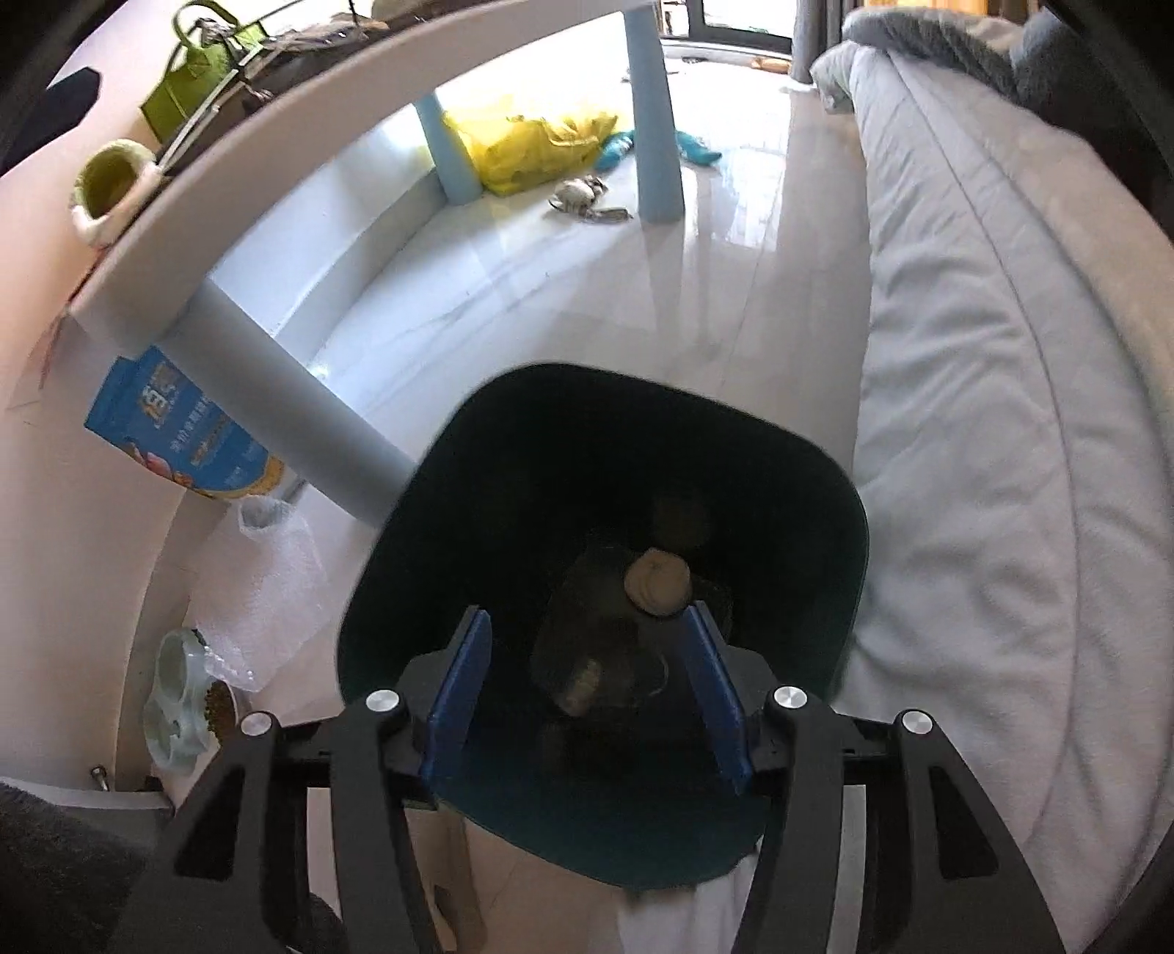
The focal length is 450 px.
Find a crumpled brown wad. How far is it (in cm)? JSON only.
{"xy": [657, 583], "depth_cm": 42.3}
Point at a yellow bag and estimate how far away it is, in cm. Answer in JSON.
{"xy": [537, 143], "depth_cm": 70.3}
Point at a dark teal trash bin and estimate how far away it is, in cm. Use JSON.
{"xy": [844, 528], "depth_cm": 18.2}
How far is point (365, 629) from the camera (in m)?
0.21
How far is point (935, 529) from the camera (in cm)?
13.1
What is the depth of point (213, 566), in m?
0.56
